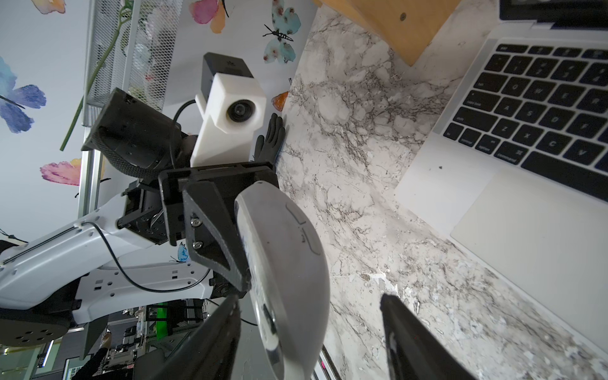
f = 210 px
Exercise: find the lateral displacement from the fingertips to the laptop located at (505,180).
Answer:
About 193 millimetres right, I think.
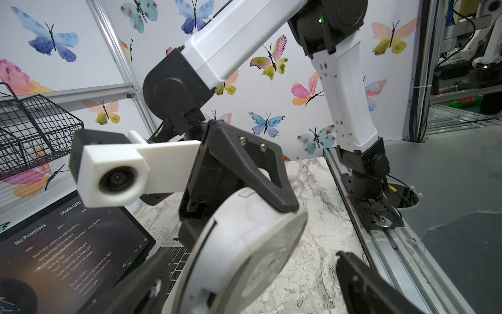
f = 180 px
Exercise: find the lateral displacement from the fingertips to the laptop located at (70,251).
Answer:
About 333 millimetres left, I think.
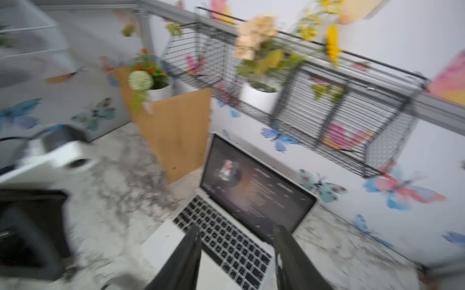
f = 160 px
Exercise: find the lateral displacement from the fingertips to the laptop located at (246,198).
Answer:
About 27 millimetres right, I think.
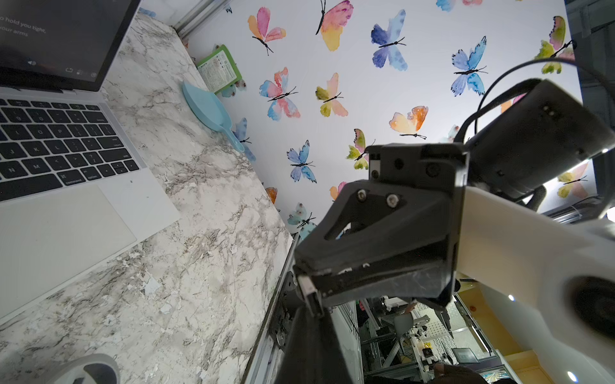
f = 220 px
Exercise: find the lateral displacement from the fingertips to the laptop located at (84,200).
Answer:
About 275 millimetres left, I think.
